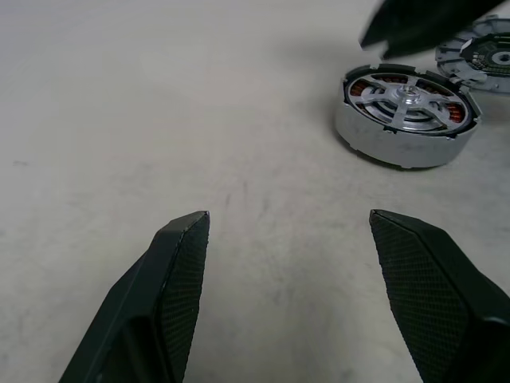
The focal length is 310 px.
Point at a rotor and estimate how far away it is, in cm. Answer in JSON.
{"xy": [409, 94], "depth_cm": 21.3}
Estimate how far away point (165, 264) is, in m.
0.067
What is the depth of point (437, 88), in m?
0.226
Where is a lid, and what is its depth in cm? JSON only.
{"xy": [486, 53], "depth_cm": 22.9}
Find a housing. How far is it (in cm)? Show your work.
Location: (405, 125)
Opposite edges: (338, 98), (473, 134)
Size in the image = √((473 − 338)² + (134 − 98)²) = 140 px
True size ≈ 8.9 cm
Depth = focal length × true size ÷ size in the image = 310 × 8.9 ÷ 140 = 19.7 cm
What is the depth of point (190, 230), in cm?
8.1
